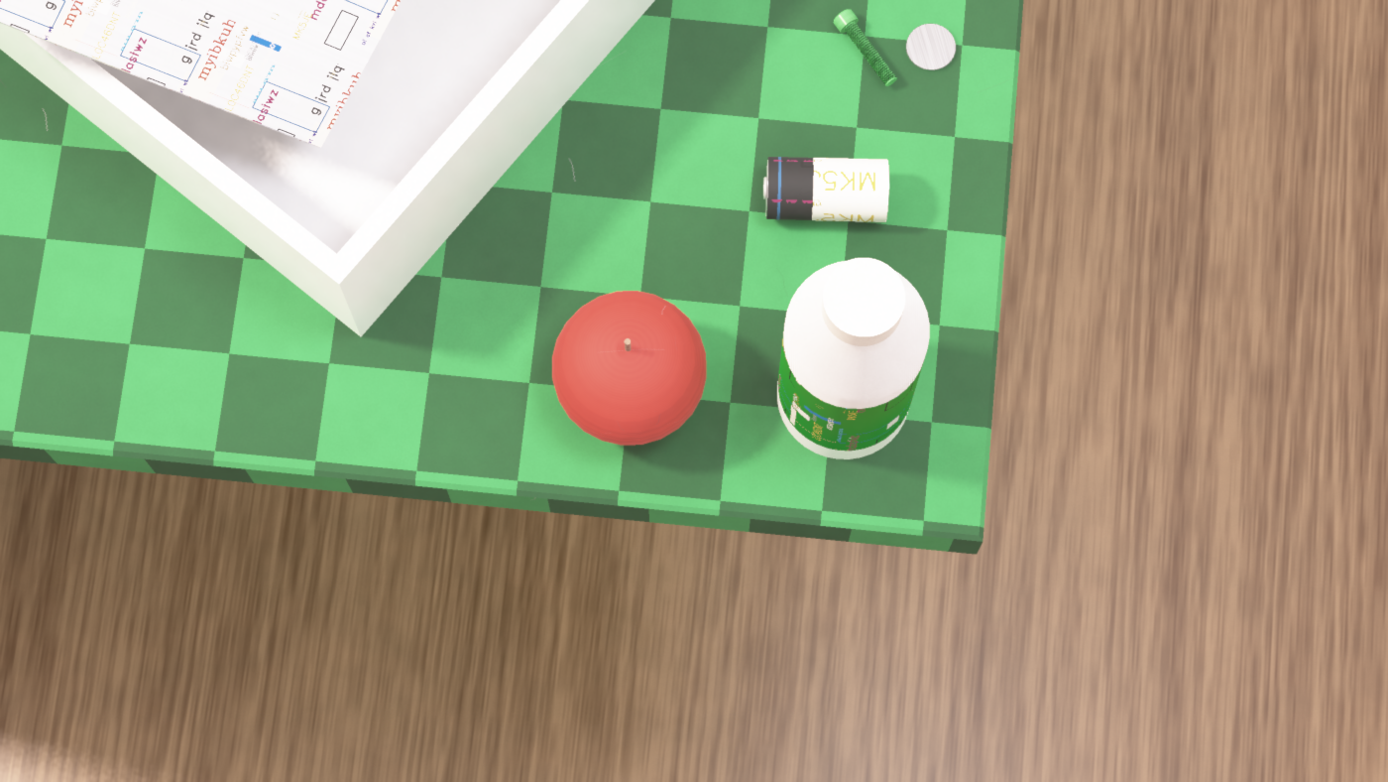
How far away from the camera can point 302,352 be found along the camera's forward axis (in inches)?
45.56

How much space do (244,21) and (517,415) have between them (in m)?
0.194

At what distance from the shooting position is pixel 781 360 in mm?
1094

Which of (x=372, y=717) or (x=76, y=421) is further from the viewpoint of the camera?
(x=372, y=717)

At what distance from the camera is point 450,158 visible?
110.1cm

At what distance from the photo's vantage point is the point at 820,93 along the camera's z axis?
1.187 meters

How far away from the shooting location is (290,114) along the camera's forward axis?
1.117 m

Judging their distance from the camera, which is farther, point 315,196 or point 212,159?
point 315,196

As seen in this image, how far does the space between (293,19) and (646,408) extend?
206 millimetres

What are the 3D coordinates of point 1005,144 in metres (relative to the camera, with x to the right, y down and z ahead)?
(0.132, -0.104, 1.181)

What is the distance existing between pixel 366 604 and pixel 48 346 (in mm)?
780

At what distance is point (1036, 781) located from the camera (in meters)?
1.889

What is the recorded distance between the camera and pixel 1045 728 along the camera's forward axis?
1.898m

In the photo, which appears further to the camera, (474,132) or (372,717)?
(372,717)

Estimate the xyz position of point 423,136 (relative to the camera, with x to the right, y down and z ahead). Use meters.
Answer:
(-0.114, -0.107, 1.178)

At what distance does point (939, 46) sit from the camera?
3.905ft

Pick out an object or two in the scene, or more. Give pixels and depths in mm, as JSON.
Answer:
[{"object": "bolt", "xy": [864, 45], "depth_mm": 1185}, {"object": "bottle", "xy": [851, 357], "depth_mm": 1036}]

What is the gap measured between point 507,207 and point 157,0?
0.177 meters
